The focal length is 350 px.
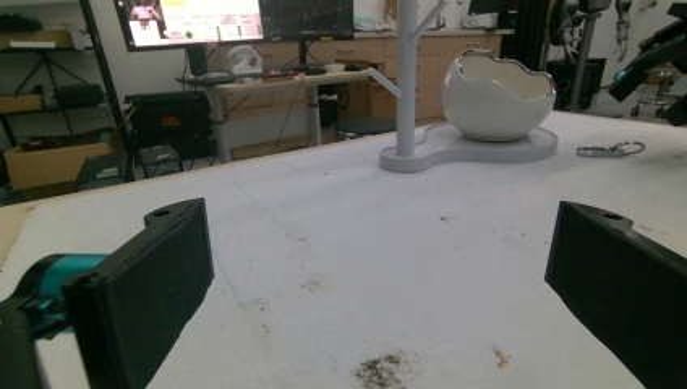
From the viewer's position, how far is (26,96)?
222.4 centimetres

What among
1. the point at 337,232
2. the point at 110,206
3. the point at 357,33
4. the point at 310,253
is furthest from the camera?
the point at 357,33

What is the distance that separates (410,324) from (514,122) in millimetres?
316

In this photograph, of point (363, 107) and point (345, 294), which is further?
point (363, 107)

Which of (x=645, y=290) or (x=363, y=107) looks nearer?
(x=645, y=290)

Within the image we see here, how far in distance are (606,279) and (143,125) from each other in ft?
8.596

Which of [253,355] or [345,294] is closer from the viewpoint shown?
[253,355]

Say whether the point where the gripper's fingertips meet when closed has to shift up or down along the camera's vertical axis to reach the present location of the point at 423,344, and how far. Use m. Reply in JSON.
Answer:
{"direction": "down", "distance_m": 0.065}

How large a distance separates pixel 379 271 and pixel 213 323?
10.3 centimetres

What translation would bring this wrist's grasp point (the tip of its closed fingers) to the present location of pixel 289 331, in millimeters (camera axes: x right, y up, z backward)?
(-38, -63, -68)

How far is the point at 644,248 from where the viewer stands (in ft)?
0.216

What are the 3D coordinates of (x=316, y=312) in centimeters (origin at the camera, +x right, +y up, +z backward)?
(-1.5, -6.5, -19.4)

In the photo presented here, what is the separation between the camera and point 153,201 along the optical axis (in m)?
0.344

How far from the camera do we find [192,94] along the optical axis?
2.250m

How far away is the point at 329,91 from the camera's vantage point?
2.285m

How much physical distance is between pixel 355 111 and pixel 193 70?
107.5 centimetres

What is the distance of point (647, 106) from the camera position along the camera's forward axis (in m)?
3.545

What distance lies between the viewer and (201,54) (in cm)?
160.1

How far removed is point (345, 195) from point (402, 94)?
0.129 m

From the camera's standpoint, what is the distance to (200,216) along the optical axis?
91mm

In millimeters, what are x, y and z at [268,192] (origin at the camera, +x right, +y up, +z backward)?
(-75, 2, -352)

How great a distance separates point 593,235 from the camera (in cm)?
7.8

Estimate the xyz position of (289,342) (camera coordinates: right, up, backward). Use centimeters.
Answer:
(-2.7, -7.4, -17.5)

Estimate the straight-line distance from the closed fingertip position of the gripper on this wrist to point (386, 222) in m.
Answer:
0.175

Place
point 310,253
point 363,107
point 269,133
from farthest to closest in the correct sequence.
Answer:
point 363,107 → point 269,133 → point 310,253

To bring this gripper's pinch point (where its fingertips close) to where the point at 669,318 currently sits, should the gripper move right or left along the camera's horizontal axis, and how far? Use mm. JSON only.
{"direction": "right", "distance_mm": 47}

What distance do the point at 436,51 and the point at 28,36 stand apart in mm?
2774
